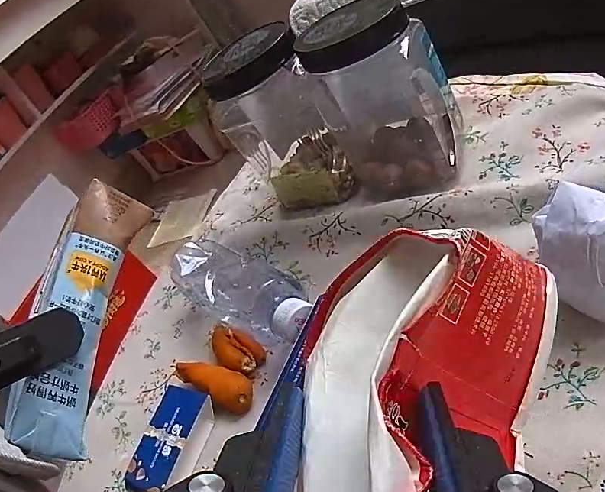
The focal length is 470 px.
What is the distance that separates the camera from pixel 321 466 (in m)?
0.10

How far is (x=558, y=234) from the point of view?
226mm

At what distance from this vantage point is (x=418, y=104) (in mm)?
346

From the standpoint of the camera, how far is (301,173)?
17.35 inches

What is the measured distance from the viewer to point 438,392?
9.7 centimetres

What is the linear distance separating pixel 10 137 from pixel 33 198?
20.20 inches

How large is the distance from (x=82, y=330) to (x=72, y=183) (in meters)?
1.38

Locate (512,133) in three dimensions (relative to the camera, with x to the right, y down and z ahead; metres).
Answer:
(0.181, -0.102, 0.377)

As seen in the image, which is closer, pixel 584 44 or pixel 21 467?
pixel 21 467

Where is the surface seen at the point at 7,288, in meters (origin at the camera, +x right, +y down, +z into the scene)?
(-0.506, 0.060, 0.686)

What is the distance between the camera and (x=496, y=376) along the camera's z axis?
10.4 centimetres

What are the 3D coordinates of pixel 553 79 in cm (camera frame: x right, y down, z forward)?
(24.1, -17.0, 39.8)

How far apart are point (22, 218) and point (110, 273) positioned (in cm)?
64.9

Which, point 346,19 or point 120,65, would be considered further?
point 120,65

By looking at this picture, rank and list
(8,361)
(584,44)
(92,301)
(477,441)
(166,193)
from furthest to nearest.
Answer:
(166,193), (584,44), (92,301), (8,361), (477,441)

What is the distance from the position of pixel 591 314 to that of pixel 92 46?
1.41 m

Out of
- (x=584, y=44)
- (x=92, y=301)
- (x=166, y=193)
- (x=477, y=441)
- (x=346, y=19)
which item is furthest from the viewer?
(x=166, y=193)

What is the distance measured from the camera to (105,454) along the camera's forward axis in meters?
0.38

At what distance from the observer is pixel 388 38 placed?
31.3cm

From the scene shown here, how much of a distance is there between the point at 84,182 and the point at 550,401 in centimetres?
147.9

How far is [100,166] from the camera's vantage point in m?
1.45

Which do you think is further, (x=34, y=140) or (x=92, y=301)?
(x=34, y=140)
